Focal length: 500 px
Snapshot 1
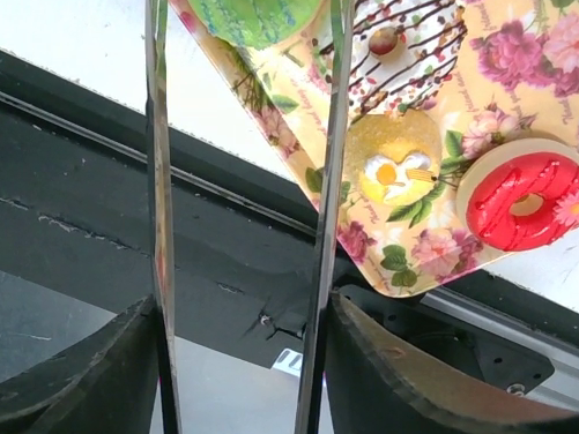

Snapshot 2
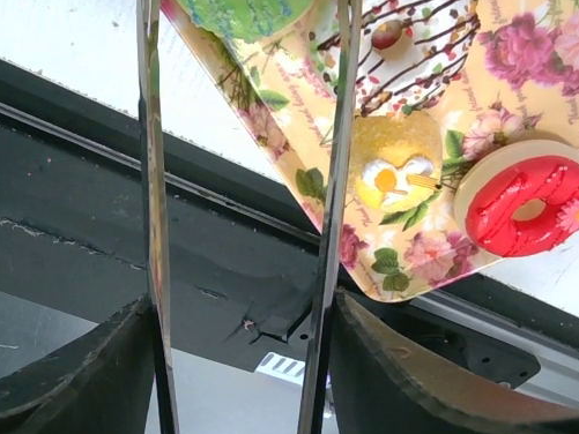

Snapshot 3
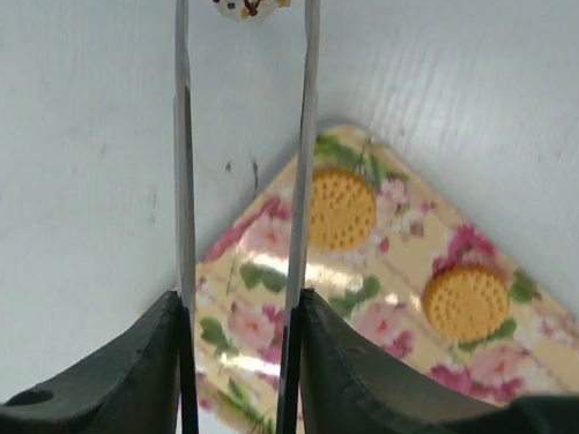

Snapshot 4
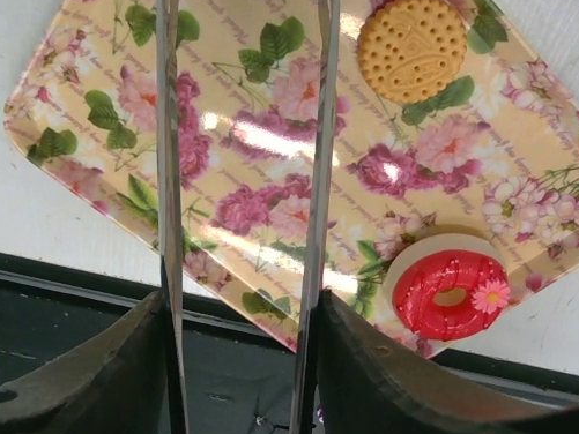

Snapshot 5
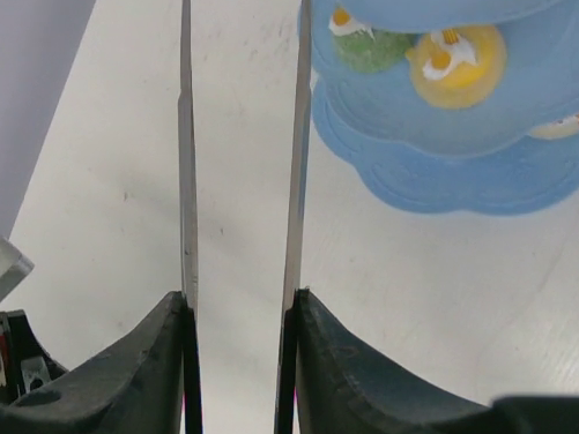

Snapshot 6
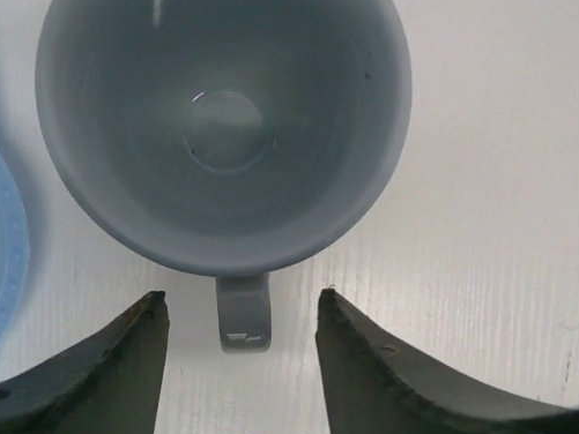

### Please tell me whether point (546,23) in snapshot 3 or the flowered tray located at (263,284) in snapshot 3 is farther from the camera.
The flowered tray located at (263,284) in snapshot 3

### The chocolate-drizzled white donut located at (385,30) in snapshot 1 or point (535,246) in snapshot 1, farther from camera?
Point (535,246) in snapshot 1

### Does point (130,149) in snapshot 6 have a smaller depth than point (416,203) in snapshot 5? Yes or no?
Yes

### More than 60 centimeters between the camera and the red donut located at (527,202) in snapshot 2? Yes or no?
No

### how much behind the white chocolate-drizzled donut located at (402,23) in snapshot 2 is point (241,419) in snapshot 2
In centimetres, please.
22.8 centimeters

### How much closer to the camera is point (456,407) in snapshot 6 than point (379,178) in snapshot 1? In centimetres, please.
20.3 centimeters

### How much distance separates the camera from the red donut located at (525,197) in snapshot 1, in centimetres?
29.5 centimeters

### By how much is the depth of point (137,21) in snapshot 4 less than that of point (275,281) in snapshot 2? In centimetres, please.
9.6 centimeters

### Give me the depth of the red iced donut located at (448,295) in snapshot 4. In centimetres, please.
29.6 centimeters

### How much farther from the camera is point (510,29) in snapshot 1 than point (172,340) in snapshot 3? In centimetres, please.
15.5 centimeters

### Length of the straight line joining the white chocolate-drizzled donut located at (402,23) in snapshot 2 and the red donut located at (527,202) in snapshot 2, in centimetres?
13.0 centimeters

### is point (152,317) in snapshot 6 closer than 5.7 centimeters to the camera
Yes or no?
No

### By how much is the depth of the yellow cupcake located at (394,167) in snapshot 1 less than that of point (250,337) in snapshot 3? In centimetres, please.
6.6 centimeters

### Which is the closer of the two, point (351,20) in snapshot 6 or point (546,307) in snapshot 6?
Point (351,20) in snapshot 6

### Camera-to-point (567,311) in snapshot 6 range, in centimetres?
23.6 centimeters

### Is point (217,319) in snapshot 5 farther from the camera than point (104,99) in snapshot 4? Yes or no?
Yes

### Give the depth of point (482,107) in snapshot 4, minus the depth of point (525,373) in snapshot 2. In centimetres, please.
-14.7 centimeters

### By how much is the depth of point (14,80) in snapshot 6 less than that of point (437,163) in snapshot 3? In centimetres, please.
8.6 centimeters

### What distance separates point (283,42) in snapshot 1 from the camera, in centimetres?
26.5 centimeters

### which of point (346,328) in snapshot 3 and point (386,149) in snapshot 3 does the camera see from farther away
Point (386,149) in snapshot 3

